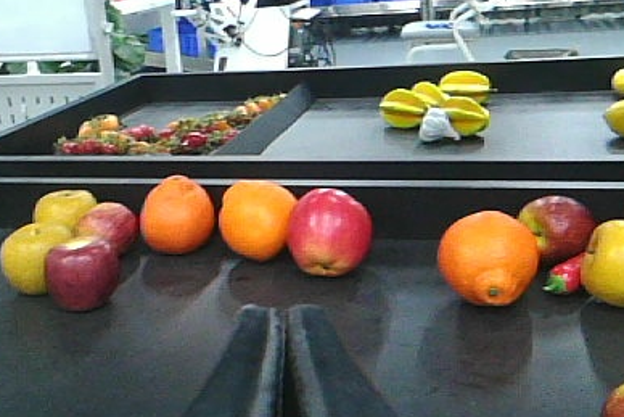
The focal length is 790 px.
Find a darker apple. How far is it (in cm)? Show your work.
Position in the image: (562, 224)
Edge pixels: (545, 197), (575, 254)
Size in the image = √((575 − 545)² + (254 − 197)²) = 64 px
Actual size ≈ 6.7 cm
Distance = focal length × actual size / size in the image = 790 × 6.7 / 64 = 82.7 cm
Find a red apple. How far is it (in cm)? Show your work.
Position in the image: (328, 224)
Edge pixels: (323, 276), (336, 188)
Size in the image = √((336 − 323)² + (276 − 188)²) = 89 px
Actual size ≈ 9.7 cm
Distance = focal length × actual size / size in the image = 790 × 9.7 / 89 = 86.1 cm
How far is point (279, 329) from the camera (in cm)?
11.0
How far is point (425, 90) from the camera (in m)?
1.532
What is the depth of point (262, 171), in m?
1.102
